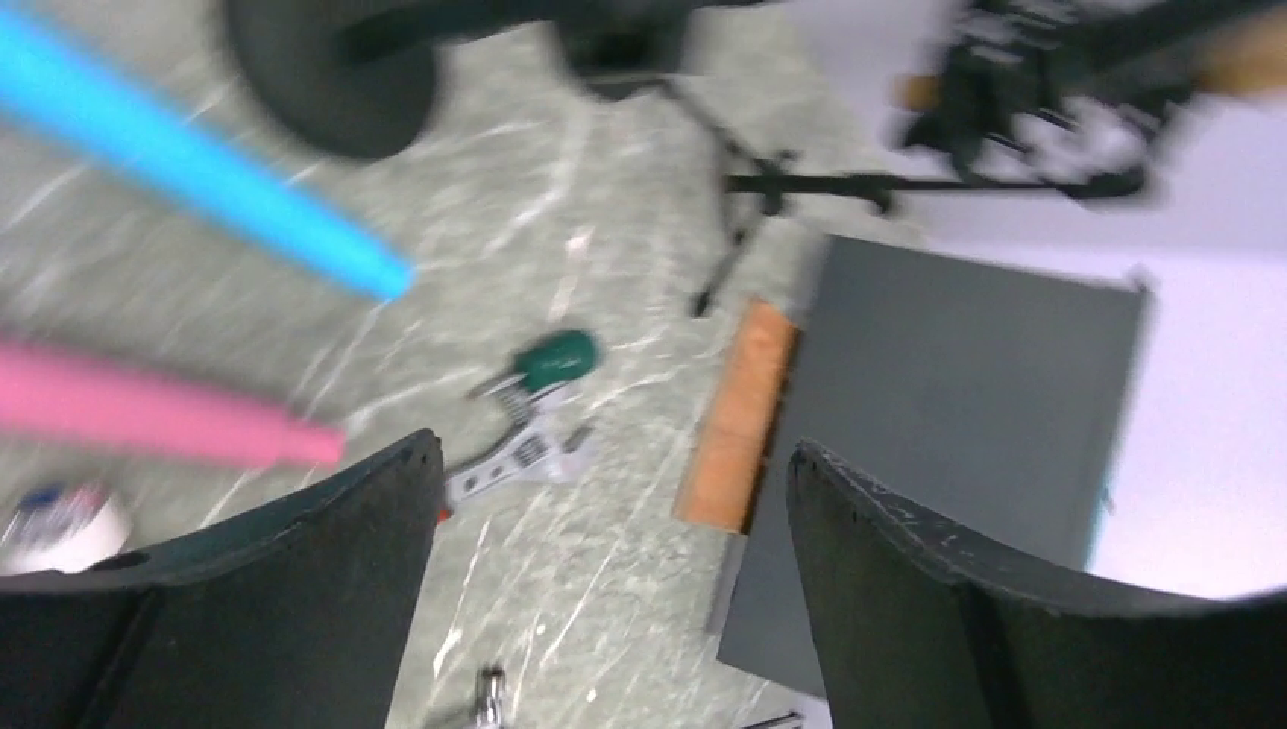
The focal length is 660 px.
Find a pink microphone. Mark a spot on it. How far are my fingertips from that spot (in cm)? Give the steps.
Where the fingertips would meet: pixel (614, 446), depth ~ 14.9 cm
Pink microphone: pixel (73, 398), depth ~ 25.3 cm
Forward = object depth - fingertip depth = 25.3 - 14.9 = 10.4 cm
Right of the fingertips ~ -21.6 cm
Down from the fingertips ~ -0.6 cm
Total distance = sqrt(forward**2 + right**2 + down**2) = sqrt(10.4**2 + (-21.6)**2 + (-0.6)**2) = 24.0 cm
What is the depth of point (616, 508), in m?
0.548
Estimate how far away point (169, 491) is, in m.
0.310
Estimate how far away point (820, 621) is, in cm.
12.1
